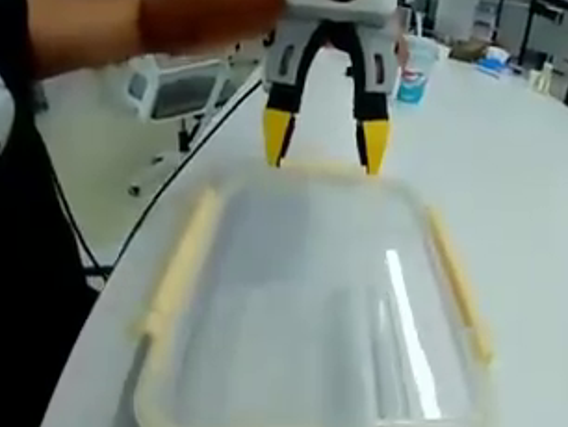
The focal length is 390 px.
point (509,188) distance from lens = 53.1 centimeters
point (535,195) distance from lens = 51.8 centimeters
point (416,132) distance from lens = 69.2 centimeters
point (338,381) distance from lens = 22.3 centimeters
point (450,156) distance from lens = 60.6 centimeters
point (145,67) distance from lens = 164.3 centimeters
